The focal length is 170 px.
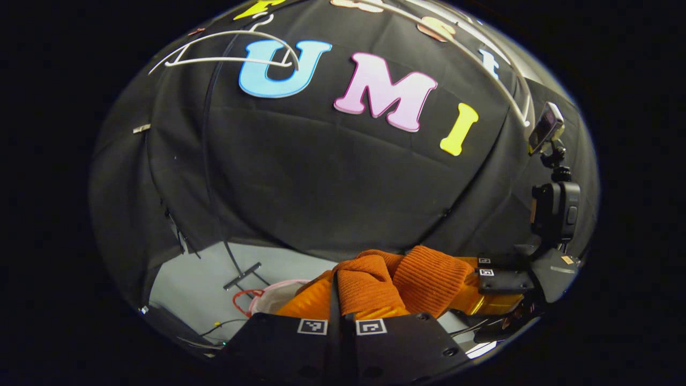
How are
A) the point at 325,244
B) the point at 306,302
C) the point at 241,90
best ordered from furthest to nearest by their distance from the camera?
the point at 325,244, the point at 241,90, the point at 306,302

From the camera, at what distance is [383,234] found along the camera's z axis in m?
0.977

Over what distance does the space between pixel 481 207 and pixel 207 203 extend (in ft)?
5.076

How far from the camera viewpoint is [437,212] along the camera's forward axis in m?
0.881

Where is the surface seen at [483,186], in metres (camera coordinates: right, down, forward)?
(0.763, -0.063, 0.704)

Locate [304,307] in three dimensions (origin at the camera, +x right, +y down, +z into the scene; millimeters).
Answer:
(-26, 84, 91)

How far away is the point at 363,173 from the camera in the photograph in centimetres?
71.6

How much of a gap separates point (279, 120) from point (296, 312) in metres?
0.637

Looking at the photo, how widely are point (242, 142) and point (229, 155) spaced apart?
0.100 metres

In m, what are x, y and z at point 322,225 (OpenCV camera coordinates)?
(-0.114, 0.177, 0.907)

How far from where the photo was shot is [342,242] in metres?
1.019

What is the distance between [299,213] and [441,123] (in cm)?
80.9

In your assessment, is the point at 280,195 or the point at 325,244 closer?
the point at 280,195

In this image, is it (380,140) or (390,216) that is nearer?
(380,140)

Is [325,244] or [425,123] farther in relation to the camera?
[325,244]

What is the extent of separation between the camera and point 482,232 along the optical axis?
750 mm

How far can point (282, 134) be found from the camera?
57.5 centimetres

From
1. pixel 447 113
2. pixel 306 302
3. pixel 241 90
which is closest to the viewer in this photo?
pixel 306 302

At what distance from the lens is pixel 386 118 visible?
0.565m

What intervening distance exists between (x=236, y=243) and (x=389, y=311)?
1.237 metres

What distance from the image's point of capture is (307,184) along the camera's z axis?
728mm

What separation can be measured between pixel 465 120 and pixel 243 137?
925mm

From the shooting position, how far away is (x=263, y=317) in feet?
0.211
